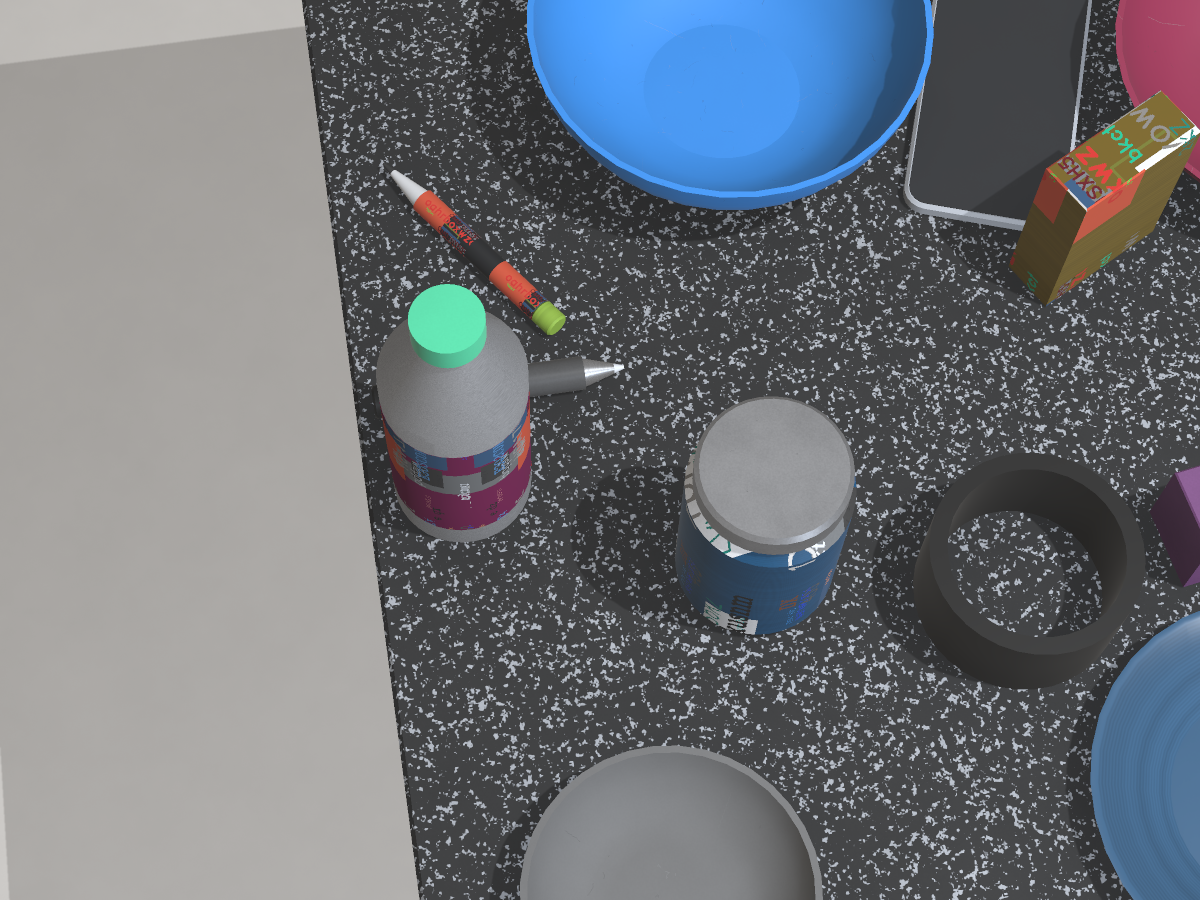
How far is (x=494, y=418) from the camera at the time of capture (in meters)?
0.91

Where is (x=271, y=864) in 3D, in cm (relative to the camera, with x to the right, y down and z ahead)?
(-22.8, 28.8, 157.9)

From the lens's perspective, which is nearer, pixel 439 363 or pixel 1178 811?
pixel 439 363

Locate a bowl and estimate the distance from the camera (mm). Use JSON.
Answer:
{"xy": [731, 89], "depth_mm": 1102}

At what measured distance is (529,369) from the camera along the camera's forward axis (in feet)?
3.37

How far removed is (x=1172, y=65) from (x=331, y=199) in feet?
1.35

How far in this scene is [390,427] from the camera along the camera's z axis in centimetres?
92.8

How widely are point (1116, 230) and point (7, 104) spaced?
3.514 ft

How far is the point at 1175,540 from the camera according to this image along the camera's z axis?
3.283 ft

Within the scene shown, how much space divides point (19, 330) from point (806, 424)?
98.0cm

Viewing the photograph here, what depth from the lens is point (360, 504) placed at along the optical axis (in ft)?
5.53

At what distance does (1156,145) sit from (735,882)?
14.44 inches

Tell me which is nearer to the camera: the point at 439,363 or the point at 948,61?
the point at 439,363

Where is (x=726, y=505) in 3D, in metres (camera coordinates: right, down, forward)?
(0.050, 0.022, 0.902)

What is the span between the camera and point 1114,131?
0.99 meters

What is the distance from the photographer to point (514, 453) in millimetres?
951

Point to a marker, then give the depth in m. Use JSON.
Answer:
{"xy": [481, 255], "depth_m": 1.055}

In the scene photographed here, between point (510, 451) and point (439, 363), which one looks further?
point (510, 451)

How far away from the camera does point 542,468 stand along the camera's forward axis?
3.365ft
